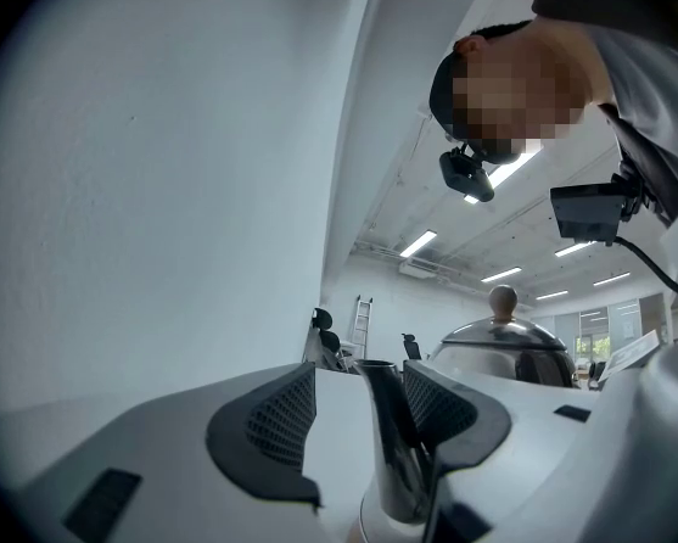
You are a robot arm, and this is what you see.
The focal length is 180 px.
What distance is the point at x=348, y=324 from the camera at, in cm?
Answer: 445.2 centimetres
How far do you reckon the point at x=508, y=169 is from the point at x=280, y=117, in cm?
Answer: 254.5 centimetres
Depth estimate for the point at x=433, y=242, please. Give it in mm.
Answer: 4047 millimetres
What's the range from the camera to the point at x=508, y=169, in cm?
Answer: 142.5 centimetres
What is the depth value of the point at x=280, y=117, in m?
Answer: 0.117 metres
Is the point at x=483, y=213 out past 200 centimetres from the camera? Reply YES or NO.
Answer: YES
